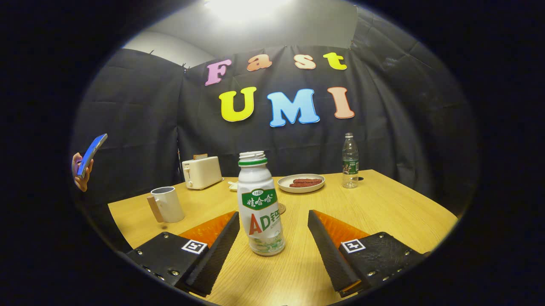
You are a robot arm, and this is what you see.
Operator: What's the straight distance from the plate at <301, 183> over to pixel <160, 123>? Round it. Reply in plain English.
Robot: 57 inches or so.
Operator: Distance of the wooden table at <383, 208> relative to the cup at <167, 204>? Round it. Reply in plain English.
Robot: Approximately 23 inches.
Operator: Which object has the greater depth, the cup at <167, 204> or pixel <384, 162>? Reply in plain English.
Robot: Looks like pixel <384, 162>.
Operator: Is the wooden table at <383, 208> at less than 20 inches from the camera?
Robot: Yes
Operator: Pixel <362, 222> closer than 5 inches to the lens?
Robot: No
